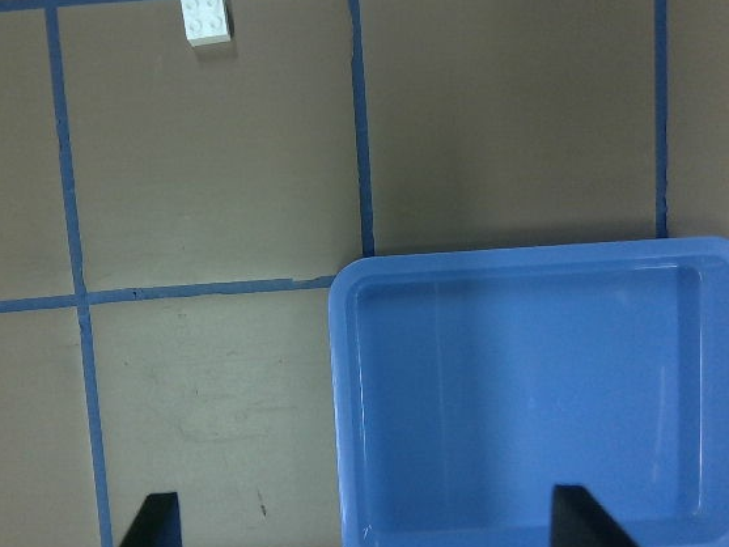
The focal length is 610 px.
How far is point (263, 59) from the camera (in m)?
0.48
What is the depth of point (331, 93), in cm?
48.7
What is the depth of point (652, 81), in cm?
48.6
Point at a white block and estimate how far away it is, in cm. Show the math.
Location: (203, 11)
Endpoints: (185, 22), (226, 15)
Apparent size = sqrt((226 - 185)^2 + (22 - 15)^2) = 42 px
Actual size: about 3.2 cm
Depth = focal length * actual size / apparent size = 610 * 3.2 / 42 = 46.5 cm
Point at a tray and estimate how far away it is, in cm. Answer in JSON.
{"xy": [500, 374], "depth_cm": 50.6}
